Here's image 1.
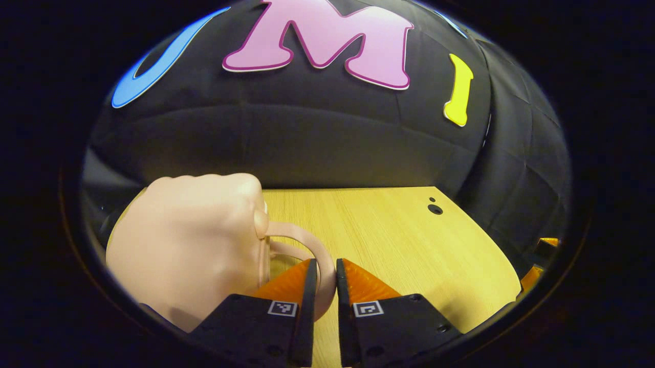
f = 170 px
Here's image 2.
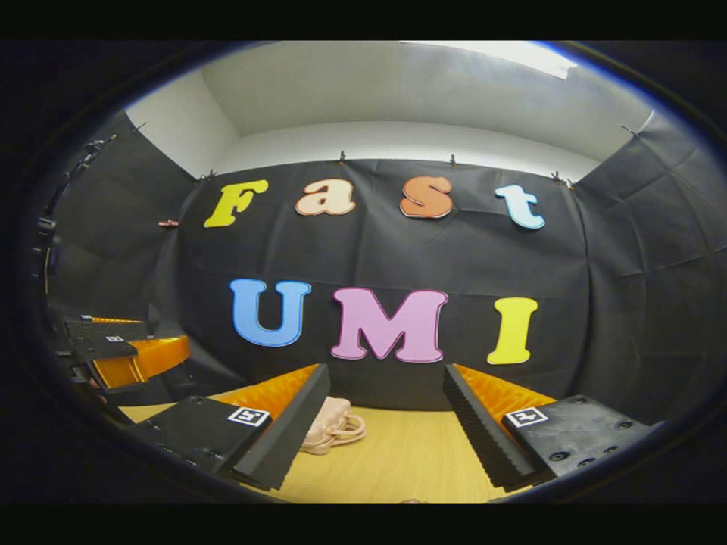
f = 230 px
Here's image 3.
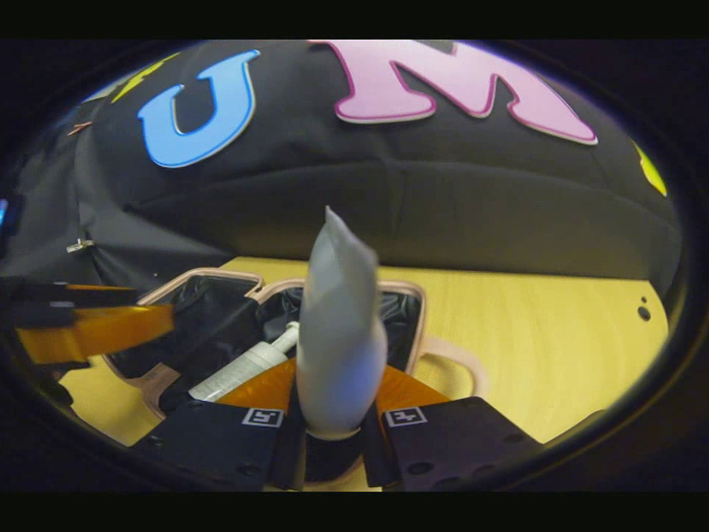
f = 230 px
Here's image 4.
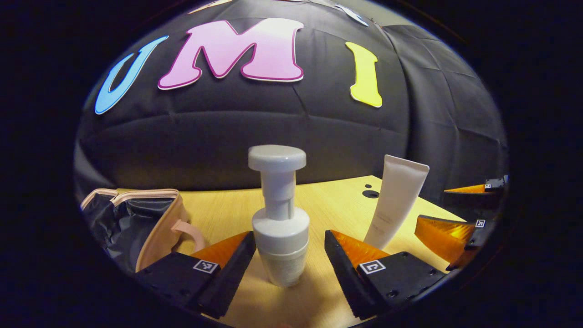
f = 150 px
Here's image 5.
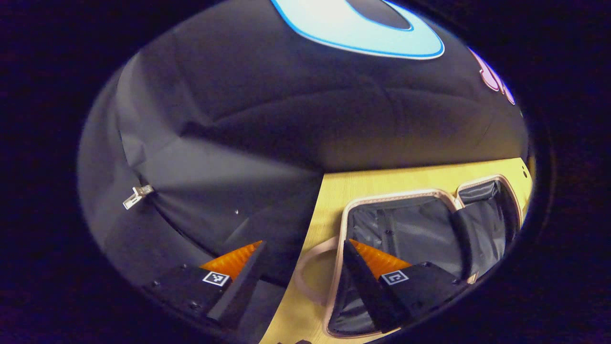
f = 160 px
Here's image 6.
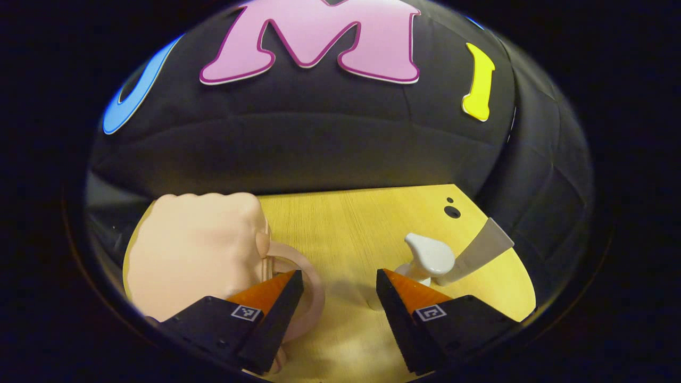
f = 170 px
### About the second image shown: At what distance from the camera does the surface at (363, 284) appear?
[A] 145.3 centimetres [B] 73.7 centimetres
B

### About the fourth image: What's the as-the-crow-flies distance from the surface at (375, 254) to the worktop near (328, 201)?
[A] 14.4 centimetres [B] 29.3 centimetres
B

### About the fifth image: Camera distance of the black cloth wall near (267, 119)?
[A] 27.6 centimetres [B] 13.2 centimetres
A

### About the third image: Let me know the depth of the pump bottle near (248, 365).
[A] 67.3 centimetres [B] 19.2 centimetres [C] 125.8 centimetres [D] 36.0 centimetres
B

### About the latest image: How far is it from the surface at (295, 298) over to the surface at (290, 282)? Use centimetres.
1.6 centimetres.

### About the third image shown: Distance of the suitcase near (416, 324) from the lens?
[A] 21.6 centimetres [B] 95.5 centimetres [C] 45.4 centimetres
A

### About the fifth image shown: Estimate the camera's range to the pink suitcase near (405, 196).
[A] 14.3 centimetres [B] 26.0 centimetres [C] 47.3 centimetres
B

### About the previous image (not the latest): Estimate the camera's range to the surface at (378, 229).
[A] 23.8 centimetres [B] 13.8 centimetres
A

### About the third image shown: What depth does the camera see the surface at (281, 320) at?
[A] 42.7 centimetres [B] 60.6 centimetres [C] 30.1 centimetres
C

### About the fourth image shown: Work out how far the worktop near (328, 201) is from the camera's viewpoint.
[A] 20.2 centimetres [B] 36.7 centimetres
B

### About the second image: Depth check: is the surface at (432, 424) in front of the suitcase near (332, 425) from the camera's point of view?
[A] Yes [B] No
B

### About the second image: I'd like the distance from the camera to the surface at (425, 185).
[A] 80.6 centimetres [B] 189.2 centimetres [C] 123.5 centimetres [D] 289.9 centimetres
A

